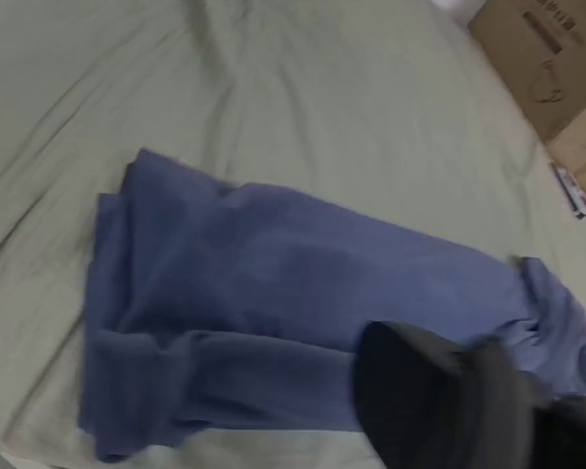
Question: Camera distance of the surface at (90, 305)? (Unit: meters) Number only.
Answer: 0.166

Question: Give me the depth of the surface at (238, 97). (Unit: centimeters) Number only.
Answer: 29.5

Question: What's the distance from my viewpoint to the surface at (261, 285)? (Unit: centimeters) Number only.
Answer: 22.7

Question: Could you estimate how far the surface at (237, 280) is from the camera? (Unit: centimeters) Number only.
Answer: 21.8

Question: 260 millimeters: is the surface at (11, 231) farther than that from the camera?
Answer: No

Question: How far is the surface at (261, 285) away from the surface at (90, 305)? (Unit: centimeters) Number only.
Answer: 9.9

